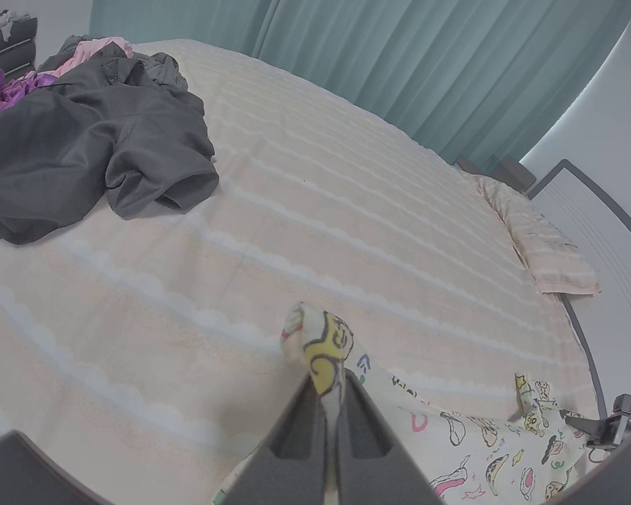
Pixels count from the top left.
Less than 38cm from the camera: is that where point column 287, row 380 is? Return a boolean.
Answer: true
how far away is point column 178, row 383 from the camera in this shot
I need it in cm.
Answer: 12.7cm
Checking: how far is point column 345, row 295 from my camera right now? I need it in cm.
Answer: 22.9cm
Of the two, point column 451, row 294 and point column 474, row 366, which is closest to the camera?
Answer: point column 474, row 366
